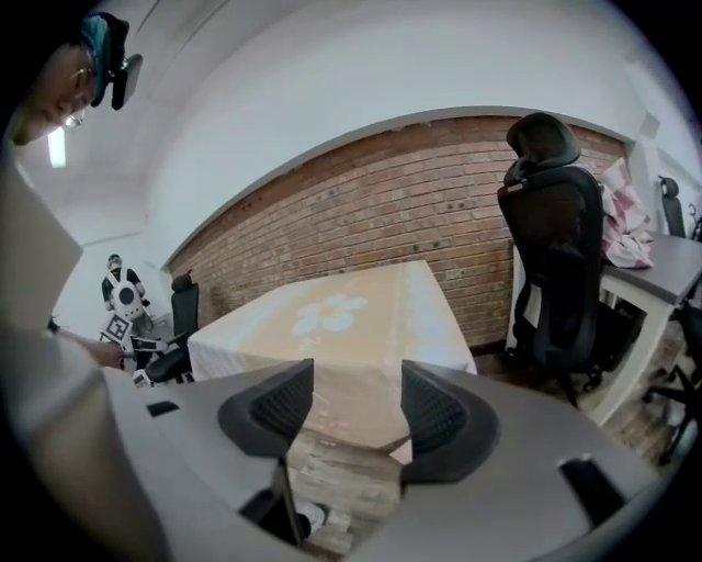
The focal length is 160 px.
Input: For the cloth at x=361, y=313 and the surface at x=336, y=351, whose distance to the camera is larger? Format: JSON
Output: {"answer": "cloth at x=361, y=313"}
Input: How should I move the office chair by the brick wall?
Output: Hold it by the backrest and roll it slowly on its casters, keeping clear of the desk beside it.
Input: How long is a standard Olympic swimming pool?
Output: 50 metres
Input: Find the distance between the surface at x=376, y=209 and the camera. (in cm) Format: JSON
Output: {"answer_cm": 85.3}
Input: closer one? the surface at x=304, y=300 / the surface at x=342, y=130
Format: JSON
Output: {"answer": "surface at x=304, y=300"}
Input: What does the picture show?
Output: A fisheye view past a gripper's two black fingers shows a room with a cloth-covered table, a brick wall, office chairs, and a person leaning in at the left.
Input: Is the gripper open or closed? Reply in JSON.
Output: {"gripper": "open"}
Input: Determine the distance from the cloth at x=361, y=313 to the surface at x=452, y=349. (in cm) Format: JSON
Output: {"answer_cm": 19.2}
